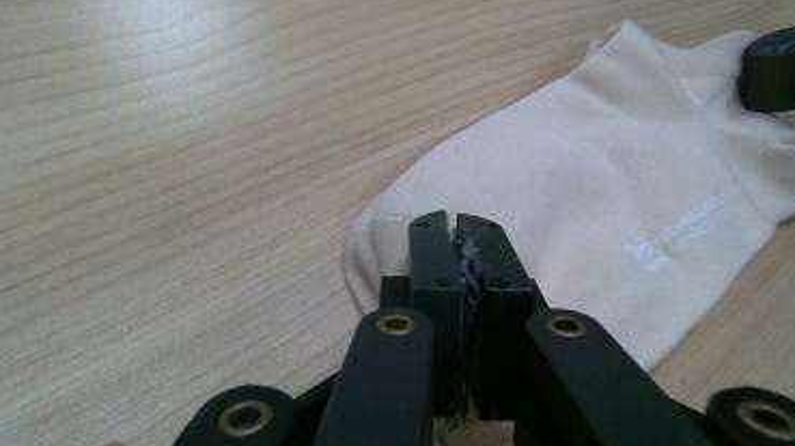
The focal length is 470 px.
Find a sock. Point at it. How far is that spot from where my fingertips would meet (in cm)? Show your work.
Where the fingertips would meet: pixel (445, 276), depth ≈ 11.4 cm
Sock: pixel (638, 182), depth ≈ 14.3 cm
Forward = object depth - fingertip depth = 14.3 - 11.4 = 2.9 cm
Right of the fingertips ≈ 6.2 cm
Down from the fingertips ≈ -2.7 cm
Total distance = √(forward² + right² + down²) = √(2.9² + 6.2² + (-2.7)²) = 7.4 cm
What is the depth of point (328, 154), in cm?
13.8
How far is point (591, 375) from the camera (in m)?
0.061
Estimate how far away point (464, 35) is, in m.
0.180
